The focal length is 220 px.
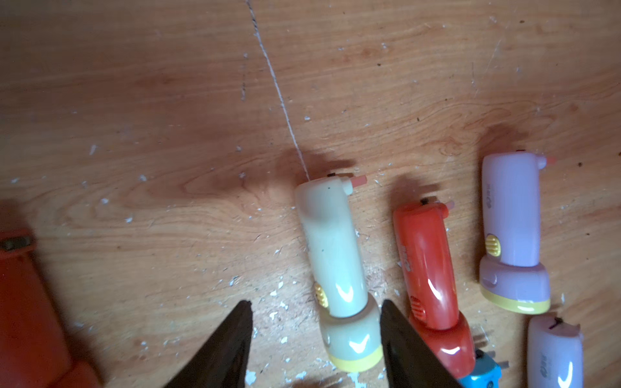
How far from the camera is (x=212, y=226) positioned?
15.8 cm

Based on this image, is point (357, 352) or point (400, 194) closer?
point (357, 352)

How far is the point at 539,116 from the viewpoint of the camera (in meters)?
0.212

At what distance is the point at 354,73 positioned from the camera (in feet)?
0.562

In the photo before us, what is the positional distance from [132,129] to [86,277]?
0.097m

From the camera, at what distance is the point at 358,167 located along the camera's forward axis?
179 mm

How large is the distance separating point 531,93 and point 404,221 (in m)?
0.181

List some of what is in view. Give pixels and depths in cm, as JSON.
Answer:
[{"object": "table", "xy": [134, 100], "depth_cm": 14.2}, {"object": "plug", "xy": [357, 180], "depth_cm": 16.8}, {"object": "cream flashlight", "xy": [332, 248], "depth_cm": 14.4}]

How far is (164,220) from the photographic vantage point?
5.97 inches

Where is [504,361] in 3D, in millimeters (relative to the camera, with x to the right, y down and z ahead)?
(200, 172, 229)

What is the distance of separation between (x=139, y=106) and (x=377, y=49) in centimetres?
17.7

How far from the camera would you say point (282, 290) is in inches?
6.83

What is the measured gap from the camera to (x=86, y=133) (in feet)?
0.454

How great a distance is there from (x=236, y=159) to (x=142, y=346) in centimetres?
14.2

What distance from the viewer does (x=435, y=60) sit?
0.185 metres

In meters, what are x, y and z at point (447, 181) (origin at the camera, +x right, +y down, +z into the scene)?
(0.121, -0.005, 0.197)

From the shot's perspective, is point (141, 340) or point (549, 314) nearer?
point (141, 340)
